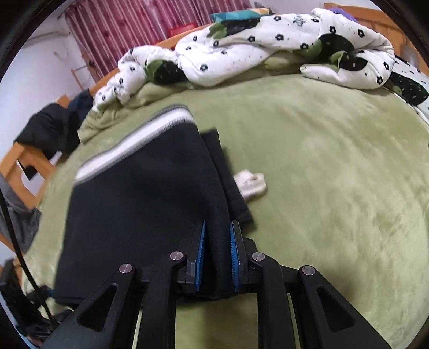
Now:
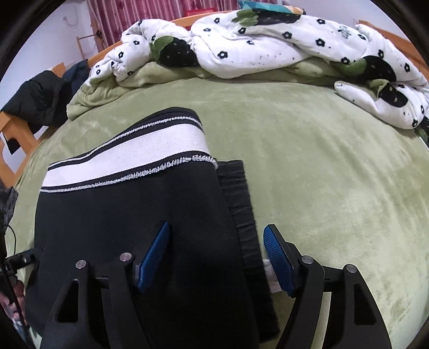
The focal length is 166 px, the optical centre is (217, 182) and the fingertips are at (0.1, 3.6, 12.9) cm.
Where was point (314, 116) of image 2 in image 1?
[280, 98]
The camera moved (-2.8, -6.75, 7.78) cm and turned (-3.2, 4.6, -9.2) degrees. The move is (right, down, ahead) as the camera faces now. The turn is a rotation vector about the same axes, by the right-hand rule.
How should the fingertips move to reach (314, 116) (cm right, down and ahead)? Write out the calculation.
Match in image 1: (280, 98)
Lens distortion: too large to triangulate
Depth by eye ~ 24.2 cm
Right of the camera ~ 17.5 cm
Down from the camera ~ -11.8 cm
From the fingertips = (right, down, depth) - fingertips = (17.5, -11.8, 24.2) - (0.1, 3.6, 12.9) = (17.4, -15.4, 11.3) cm
Between the fingers? no
